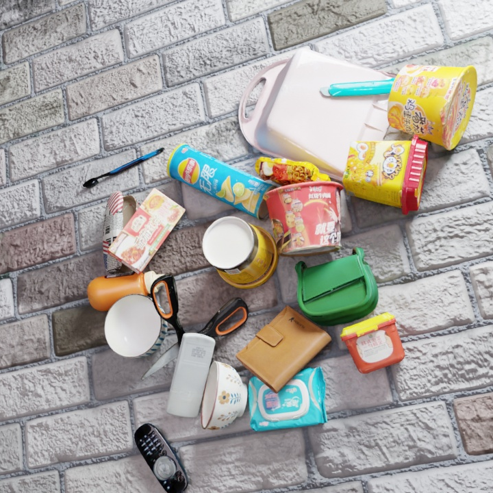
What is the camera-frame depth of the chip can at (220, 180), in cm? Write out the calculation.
Opposite edges: (167, 159), (266, 206)
Actual size across the view ~ 20.4 cm
Size in the image = sqrt((266 - 167)**2 + (206 - 159)**2) = 110 px
Focal length ~ 630 px
Distance = focal length * actual size / size in the image = 630 * 20.4 / 110 = 116.8 cm
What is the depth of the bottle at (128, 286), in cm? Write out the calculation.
Opposite edges: (89, 282), (164, 274)
Actual size across the view ~ 14.2 cm
Size in the image = sqrt((164 - 89)**2 + (282 - 274)**2) = 75 px
Distance = focal length * actual size / size in the image = 630 * 14.2 / 75 = 119.3 cm
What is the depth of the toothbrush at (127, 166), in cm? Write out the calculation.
Opposite edges: (84, 186), (163, 147)
Actual size across the view ~ 18.0 cm
Size in the image = sqrt((163 - 84)**2 + (186 - 147)**2) = 88 px
Distance = focal length * actual size / size in the image = 630 * 18.0 / 88 = 128.9 cm
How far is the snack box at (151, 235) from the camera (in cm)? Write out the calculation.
Opposite edges: (170, 198), (123, 263)
Actual size across the view ~ 15.1 cm
Size in the image = sqrt((170 - 123)**2 + (263 - 198)**2) = 80 px
Distance = focal length * actual size / size in the image = 630 * 15.1 / 80 = 118.9 cm
